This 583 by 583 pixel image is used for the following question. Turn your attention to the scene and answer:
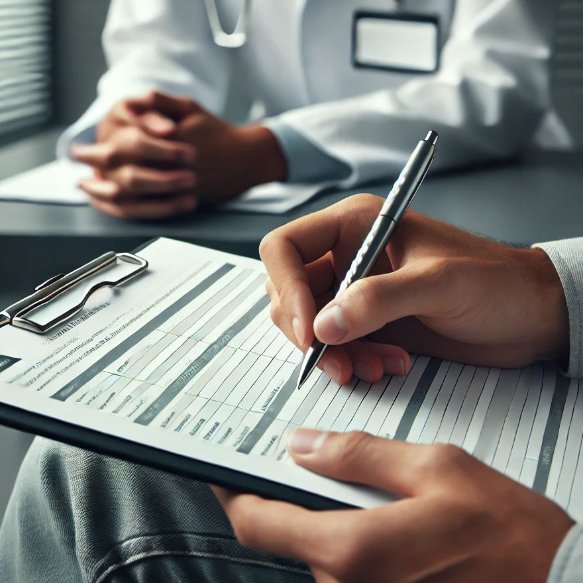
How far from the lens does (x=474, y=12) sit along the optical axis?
93 centimetres

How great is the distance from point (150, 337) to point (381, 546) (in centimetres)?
19

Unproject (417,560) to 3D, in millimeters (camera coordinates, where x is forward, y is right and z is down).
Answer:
(249, 47, 99)

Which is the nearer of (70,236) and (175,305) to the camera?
(175,305)

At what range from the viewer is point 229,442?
0.97 feet

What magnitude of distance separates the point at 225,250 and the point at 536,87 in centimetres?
54

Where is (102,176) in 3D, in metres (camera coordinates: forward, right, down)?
(0.77, -0.22, -0.13)

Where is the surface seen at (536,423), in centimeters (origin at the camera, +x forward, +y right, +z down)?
(33, 12, 7)

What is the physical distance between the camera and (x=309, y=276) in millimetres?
426

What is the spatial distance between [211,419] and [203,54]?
0.88 m

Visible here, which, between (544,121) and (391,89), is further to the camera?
(544,121)

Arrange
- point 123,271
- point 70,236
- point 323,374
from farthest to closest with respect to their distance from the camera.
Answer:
point 70,236 → point 123,271 → point 323,374

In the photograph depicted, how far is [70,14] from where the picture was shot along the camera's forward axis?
1420 millimetres

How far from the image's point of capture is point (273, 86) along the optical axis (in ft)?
3.65

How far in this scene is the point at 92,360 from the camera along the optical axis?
350 mm

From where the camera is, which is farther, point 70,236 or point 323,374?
point 70,236

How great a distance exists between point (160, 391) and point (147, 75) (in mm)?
755

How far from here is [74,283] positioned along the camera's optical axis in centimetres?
42

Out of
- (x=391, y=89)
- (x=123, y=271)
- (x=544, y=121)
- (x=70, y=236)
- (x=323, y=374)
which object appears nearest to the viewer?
(x=323, y=374)

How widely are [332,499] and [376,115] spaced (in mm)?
658

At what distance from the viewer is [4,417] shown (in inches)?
11.8

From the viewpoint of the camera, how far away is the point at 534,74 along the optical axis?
912 millimetres
